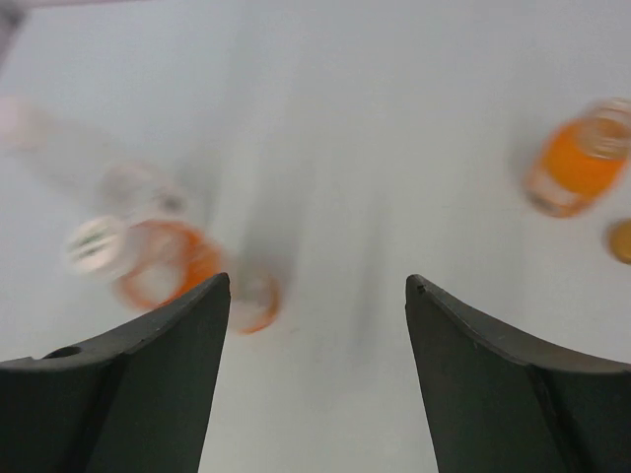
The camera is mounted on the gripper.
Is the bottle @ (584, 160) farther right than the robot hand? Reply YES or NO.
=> YES
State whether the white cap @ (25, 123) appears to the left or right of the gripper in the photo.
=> left
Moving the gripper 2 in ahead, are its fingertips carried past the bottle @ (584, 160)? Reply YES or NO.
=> NO
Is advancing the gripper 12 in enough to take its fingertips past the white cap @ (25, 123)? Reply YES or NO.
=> YES
